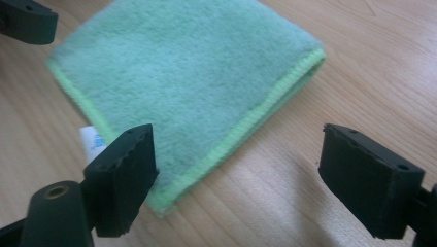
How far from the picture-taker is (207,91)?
106 mm

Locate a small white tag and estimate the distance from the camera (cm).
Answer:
(89, 138), 10.1 cm

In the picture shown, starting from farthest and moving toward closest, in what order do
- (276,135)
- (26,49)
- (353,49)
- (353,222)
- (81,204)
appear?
1. (26,49)
2. (353,49)
3. (276,135)
4. (353,222)
5. (81,204)

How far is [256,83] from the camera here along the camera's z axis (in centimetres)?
10.6

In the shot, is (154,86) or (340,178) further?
(154,86)

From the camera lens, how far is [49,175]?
0.406ft

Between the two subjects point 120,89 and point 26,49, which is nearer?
point 120,89

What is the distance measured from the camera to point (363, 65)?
0.474 feet

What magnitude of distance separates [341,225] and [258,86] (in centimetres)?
7.5

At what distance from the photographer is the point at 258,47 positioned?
0.366 feet

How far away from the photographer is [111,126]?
0.102 m

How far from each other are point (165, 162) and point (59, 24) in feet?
0.573

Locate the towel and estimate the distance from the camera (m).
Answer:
(180,66), 0.116 m

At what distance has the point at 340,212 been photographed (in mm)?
105

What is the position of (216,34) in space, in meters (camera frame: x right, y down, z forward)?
(-0.001, -0.048, 0.121)

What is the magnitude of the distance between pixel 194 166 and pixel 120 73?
0.208 ft

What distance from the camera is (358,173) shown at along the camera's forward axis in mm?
72

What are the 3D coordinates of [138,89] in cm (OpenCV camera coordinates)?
(-3.9, -1.7, 11.1)

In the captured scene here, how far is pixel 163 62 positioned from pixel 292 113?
0.078 m
